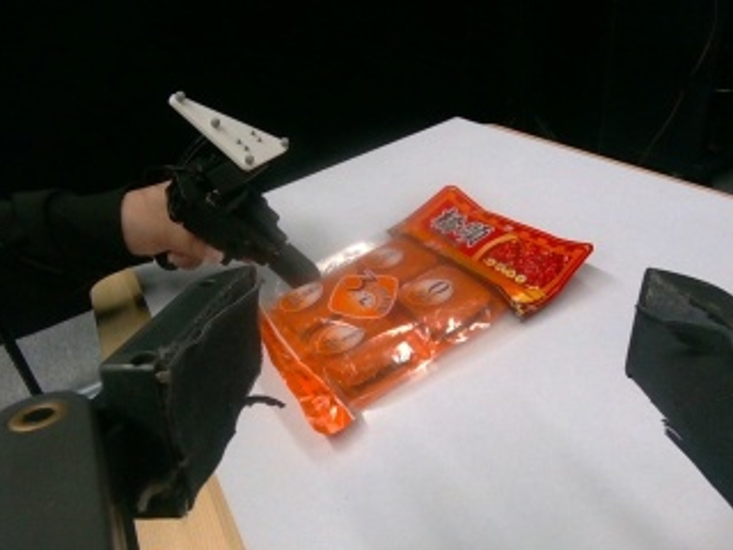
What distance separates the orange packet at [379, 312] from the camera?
39.5 centimetres

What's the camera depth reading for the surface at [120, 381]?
6.6 centimetres

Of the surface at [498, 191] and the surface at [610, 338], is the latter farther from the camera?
No

